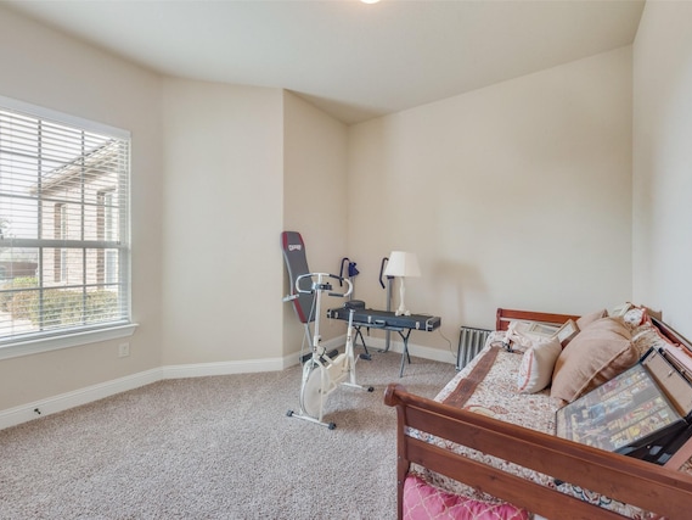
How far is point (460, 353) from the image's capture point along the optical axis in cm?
342

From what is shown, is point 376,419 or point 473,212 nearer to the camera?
point 376,419

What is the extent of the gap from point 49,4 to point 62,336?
2.32 meters

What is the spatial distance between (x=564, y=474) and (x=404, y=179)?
337 centimetres

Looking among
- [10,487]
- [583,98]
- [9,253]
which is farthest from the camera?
[583,98]

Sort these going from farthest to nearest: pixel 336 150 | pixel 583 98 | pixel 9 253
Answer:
pixel 336 150 → pixel 583 98 → pixel 9 253

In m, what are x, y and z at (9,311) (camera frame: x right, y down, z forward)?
(-2.34, 0.36, 2.49)

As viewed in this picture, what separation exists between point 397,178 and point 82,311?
3285mm

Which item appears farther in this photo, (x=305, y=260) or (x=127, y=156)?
(x=305, y=260)

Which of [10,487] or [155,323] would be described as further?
[155,323]

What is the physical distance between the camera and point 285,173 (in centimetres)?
356

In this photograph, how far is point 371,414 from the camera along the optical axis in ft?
8.49

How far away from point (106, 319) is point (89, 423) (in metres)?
0.83

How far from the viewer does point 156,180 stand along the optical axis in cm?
326

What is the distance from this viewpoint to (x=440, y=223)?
12.3 ft

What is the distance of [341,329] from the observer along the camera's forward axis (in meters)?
4.40

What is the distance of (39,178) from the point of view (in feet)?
8.53

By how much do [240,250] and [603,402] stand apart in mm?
3042

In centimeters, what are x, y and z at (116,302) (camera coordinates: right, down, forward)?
(-199, 37, 307)

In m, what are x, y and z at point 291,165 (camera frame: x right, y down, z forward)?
(-0.57, -0.99, 3.64)

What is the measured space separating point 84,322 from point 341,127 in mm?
3344

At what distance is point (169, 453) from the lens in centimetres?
217

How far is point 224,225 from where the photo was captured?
342cm
